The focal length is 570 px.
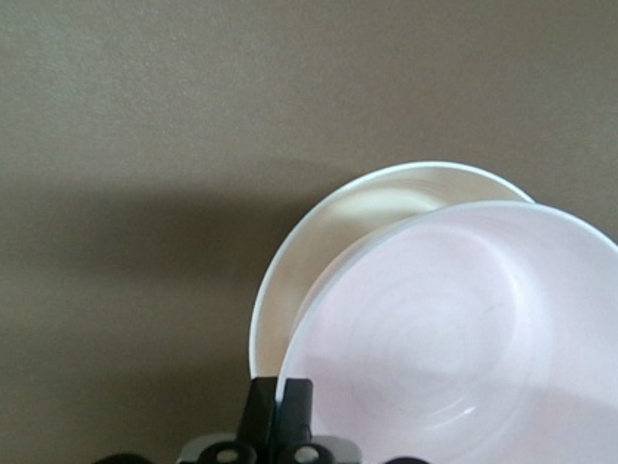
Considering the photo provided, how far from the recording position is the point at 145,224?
0.21 m

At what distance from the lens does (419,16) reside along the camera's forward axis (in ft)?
0.72

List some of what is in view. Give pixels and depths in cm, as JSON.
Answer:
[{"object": "white bowl", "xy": [341, 226], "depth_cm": 22.7}, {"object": "pink bowl", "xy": [488, 382], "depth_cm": 20.2}]

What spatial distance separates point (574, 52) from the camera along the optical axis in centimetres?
23.5

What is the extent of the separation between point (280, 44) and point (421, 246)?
9.1 centimetres

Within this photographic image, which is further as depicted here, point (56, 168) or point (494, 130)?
point (494, 130)

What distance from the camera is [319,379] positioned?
0.638 ft

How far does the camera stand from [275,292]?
22.6 centimetres

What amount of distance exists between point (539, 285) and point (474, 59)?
9.7 centimetres

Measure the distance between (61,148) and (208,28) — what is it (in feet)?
0.22

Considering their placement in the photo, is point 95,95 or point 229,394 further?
point 229,394

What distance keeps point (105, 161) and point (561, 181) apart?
0.611 feet

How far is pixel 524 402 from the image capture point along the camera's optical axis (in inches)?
7.65

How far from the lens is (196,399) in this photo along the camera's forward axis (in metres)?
0.23

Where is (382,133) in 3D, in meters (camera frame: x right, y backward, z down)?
(0.029, -0.225, -0.039)

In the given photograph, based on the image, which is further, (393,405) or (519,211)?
(393,405)

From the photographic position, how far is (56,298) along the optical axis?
211mm

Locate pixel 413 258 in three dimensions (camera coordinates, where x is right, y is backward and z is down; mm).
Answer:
(35, -194, 9)
